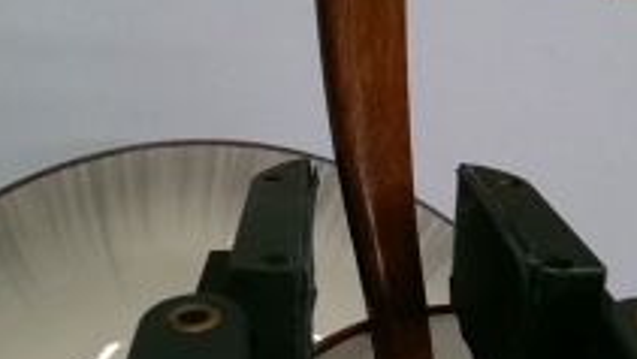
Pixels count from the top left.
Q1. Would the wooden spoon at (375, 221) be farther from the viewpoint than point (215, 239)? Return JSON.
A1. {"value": false}

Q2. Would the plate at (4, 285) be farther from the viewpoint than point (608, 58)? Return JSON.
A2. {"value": false}

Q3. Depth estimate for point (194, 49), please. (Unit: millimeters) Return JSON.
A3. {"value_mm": 222}

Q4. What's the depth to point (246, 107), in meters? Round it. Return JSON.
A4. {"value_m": 0.22}

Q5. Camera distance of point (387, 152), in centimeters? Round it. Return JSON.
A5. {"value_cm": 8}

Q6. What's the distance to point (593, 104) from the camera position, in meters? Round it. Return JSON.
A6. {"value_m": 0.29}

